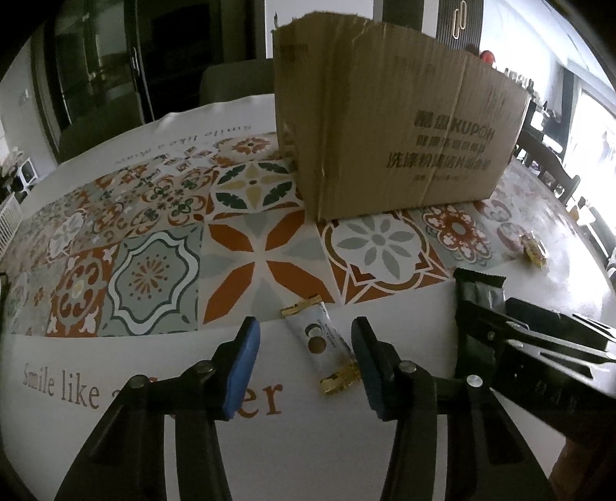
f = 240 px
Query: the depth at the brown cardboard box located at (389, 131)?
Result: 12.8 cm
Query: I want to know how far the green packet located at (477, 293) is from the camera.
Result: 13.4 cm
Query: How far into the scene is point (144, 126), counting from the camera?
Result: 43.4 cm
